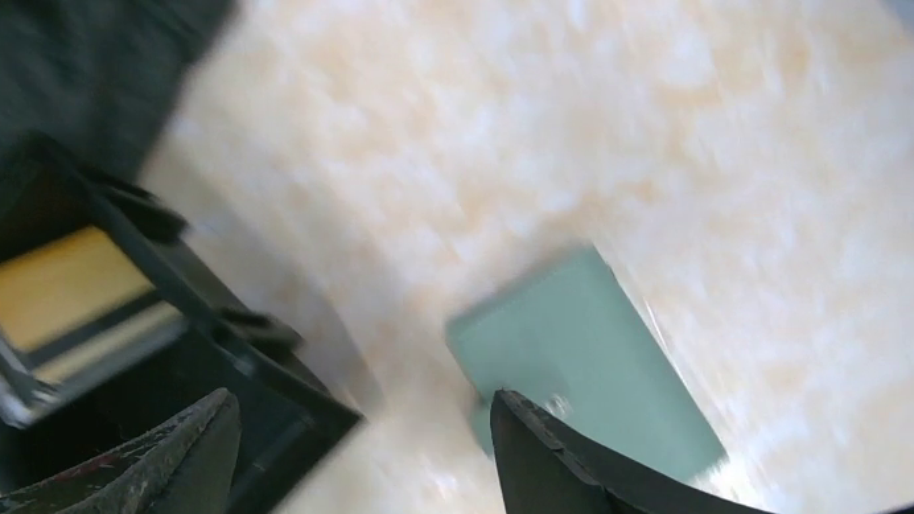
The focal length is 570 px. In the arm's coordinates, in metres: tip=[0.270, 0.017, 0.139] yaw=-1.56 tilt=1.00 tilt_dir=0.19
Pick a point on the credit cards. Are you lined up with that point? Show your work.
Credit cards: at (57, 283)
Spot straight below the gripper: (441, 391)
Gap right in the picture: about -0.165 m
Gap up in the picture: about 0.048 m
Picture right, in the arm's axes = (cos(yaw), sin(yaw)) = (cos(-1.56), sin(-1.56)) = (0.011, -1.000)
Picture up, in the arm's axes = (-sin(yaw), cos(yaw)) = (1.000, 0.011)
Move = gap right * picture right + gap up * picture up = -0.165 * (0.011, -1.000) + 0.048 * (1.000, 0.011) = (0.046, 0.166) m
Goal = tip + move = (0.270, 0.017) + (0.046, 0.166) = (0.316, 0.183) m
Distance to move = sqrt(0.046^2 + 0.166^2) = 0.172 m
Lined up (within 0.02 m)? 0.172 >= 0.02, so no
